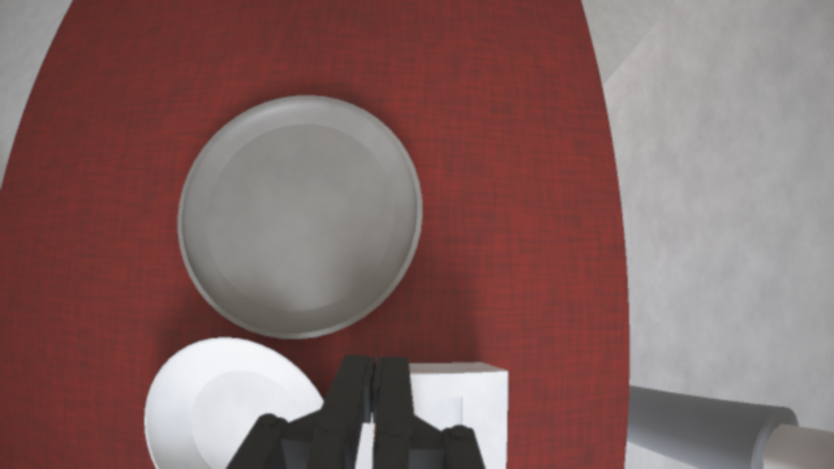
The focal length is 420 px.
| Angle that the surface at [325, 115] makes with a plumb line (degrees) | 62° |
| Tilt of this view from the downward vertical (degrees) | 14° |
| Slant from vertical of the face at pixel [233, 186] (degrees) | 90° |
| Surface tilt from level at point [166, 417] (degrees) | 51° |
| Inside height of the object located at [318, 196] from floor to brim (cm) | 1.2cm |
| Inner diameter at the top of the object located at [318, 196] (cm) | 17.8cm |
